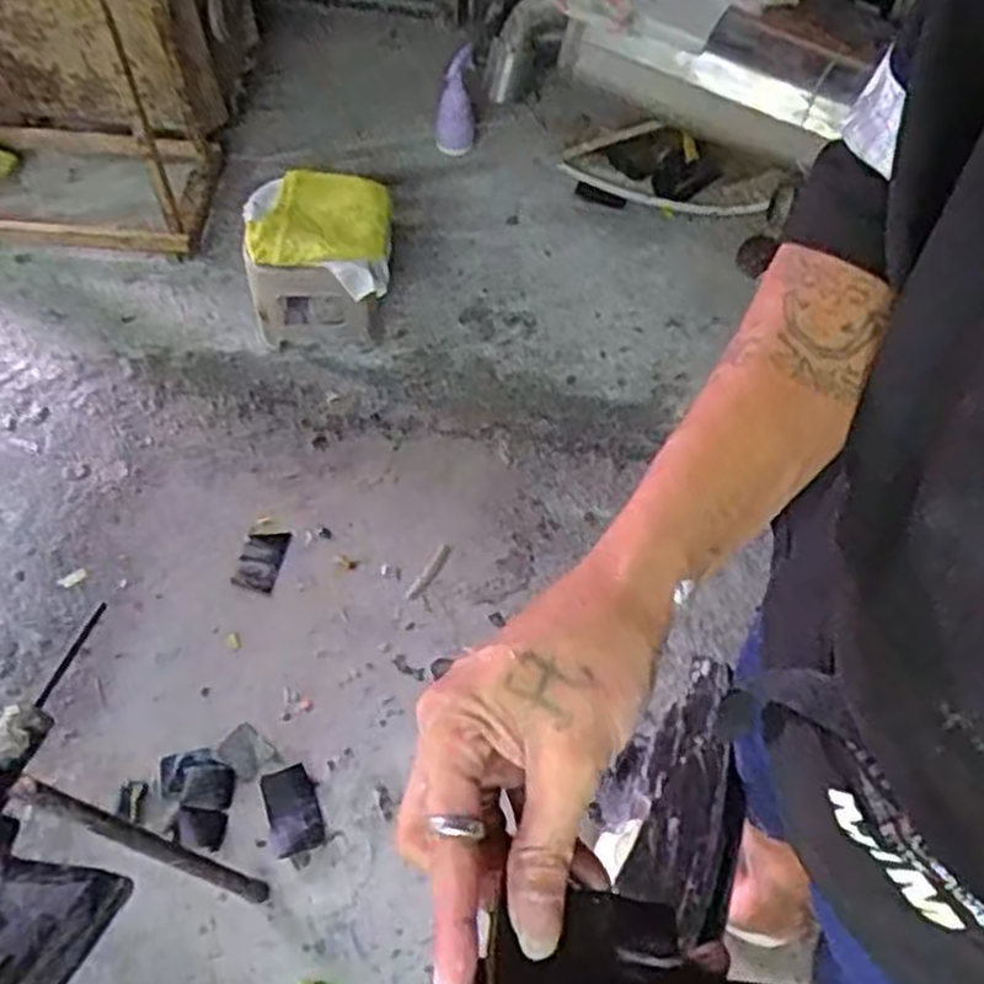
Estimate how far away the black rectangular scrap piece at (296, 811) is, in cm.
132.3
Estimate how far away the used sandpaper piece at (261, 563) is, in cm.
153.6
